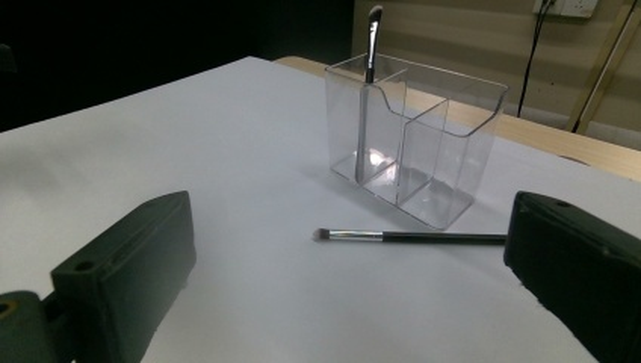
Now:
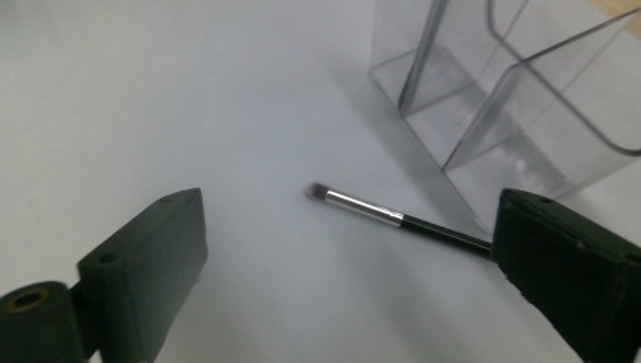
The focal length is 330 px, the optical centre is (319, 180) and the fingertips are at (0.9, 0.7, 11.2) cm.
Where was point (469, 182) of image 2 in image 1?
[414, 204]
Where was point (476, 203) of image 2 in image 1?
[424, 216]
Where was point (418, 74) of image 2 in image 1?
[363, 155]
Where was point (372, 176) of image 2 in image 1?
[354, 219]
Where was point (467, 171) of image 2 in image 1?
[411, 203]
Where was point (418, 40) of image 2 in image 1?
[356, 142]
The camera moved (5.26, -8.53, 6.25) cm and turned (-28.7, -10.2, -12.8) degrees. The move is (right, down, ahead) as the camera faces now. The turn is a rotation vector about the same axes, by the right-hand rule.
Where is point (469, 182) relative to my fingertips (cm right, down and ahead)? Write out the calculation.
Same point in image 1: (414, 204)
Lens distortion: small
Corrected for the turn = (414, 204) rotated by (28.7, 10.2, 12.8) degrees = (505, 58)
Parallax in y = 58 - 182 = -124 px
Pixels from centre = 58 - 180 = -122 px
Depth = (focal length * move down - pixels from centre * move ahead) / parallax = (330 * (-8.53) - (-122) * 6.25) / (-124) = (-2814.9 - (-762.5)) / (-124) = -2052.4 / (-124) = 16.6 cm
Right of the camera = (x - centre x) * depth / focal length = (469 - 319) * 16.6 / 330 = 7.5 cm
Down from the camera = (y - centre y) * depth / focal length = (182 - 180) * 16.6 / 330 = 0.1 cm
From the fingertips = (right, down, depth) - fingertips = (7.5, 0.1, 16.6) - (0.9, 0.7, 11.2) = (6.6, -0.6, 5.4) cm
Between the fingers? no
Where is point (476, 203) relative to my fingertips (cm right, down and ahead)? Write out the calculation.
Same point in image 1: (424, 216)
Lens distortion: small
Corrected for the turn = (424, 216) rotated by (28.7, 10.2, 12.8) degrees = (510, 75)
Parallax in y = 75 - 203 = -128 px
Pixels from centre = 75 - 180 = -105 px
Depth = (focal length * move down - pixels from centre * move ahead) / parallax = (330 * (-8.53) - (-105) * 6.25) / (-128) = (-2814.9 - (-656.25)) / (-128) = -2158.65 / (-128) = 16.9 cm
Right of the camera = (x - centre x) * depth / focal length = (476 - 319) * 16.9 / 330 = 8.0 cm
Down from the camera = (y - centre y) * depth / focal length = (203 - 180) * 16.9 / 330 = 1.2 cm
From the fingertips = (right, down, depth) - fingertips = (8.0, 1.2, 16.9) - (0.9, 0.7, 11.2) = (7.1, 0.5, 5.7) cm
Between the fingers? no
